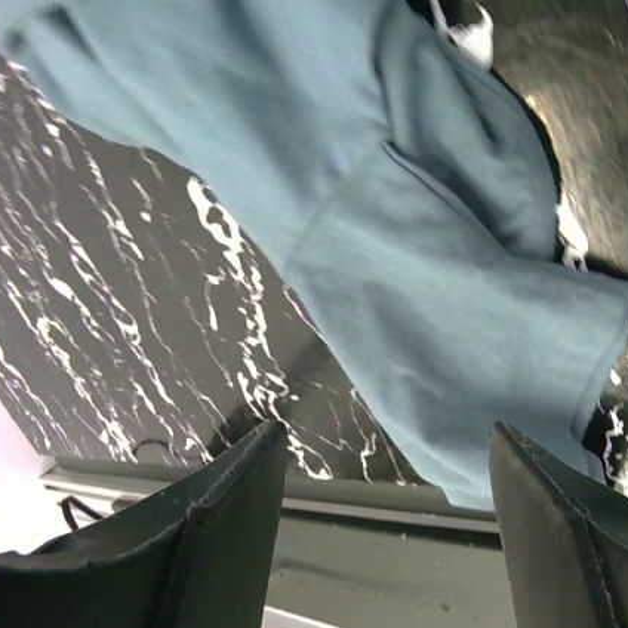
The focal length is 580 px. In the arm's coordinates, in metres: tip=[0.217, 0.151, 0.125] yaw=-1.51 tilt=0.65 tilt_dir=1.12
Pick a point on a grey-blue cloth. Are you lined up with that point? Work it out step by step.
Grey-blue cloth: pixel (384, 171)
Going straight down, the gripper lands at: (532, 294)
Gap right in the picture: about -0.055 m
Gap up in the picture: about 0.041 m
Picture right, in the arm's axes = (cos(yaw), sin(yaw)) = (cos(-1.51), sin(-1.51)) = (0.061, -0.998)
Picture up, in the arm's axes = (-sin(yaw), cos(yaw)) = (0.998, 0.061)
Move = gap right * picture right + gap up * picture up = -0.055 * (0.061, -0.998) + 0.041 * (0.998, 0.061) = (0.038, 0.057) m
Target = tip + move = (0.217, 0.151) + (0.038, 0.057) = (0.255, 0.208) m
Length of the move = sqrt(0.038^2 + 0.057^2) = 0.069 m
Lined up (within 0.02 m)? 0.069 >= 0.02, so no
